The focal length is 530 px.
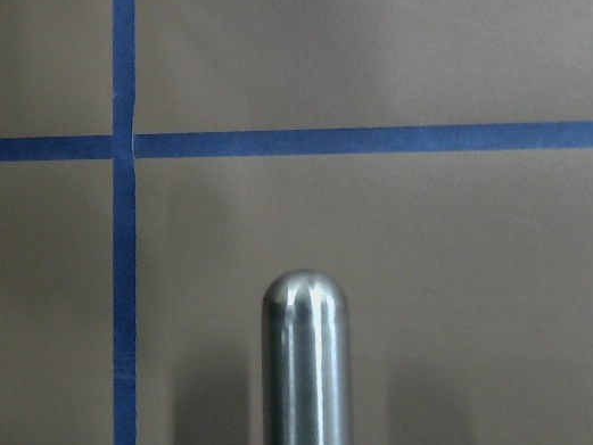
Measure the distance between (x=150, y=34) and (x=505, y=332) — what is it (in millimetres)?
179

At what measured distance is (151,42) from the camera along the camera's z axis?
211 millimetres

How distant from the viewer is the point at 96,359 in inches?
8.44

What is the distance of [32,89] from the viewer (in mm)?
216

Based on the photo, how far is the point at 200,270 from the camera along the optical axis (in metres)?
0.210

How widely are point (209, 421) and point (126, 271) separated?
68 millimetres

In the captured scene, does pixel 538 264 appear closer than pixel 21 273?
Yes

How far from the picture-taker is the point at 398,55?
0.202 metres

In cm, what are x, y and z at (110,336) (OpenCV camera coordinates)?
(-7.5, 4.6, 21.4)

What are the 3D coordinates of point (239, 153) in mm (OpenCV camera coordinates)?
(-23, -28, 208)

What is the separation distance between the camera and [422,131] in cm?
20.1

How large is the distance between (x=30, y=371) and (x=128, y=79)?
0.128m

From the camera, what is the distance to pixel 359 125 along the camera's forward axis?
20.3 centimetres

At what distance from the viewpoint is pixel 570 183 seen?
196 millimetres

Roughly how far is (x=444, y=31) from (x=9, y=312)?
0.208 m

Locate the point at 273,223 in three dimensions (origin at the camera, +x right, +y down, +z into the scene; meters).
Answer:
(-0.009, 0.000, 0.207)

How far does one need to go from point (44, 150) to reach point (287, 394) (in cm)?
14.9

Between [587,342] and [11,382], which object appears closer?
[587,342]

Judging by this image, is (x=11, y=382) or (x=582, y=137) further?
(x=11, y=382)

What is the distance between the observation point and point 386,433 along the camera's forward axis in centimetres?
20.1

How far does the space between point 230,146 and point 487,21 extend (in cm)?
10.8
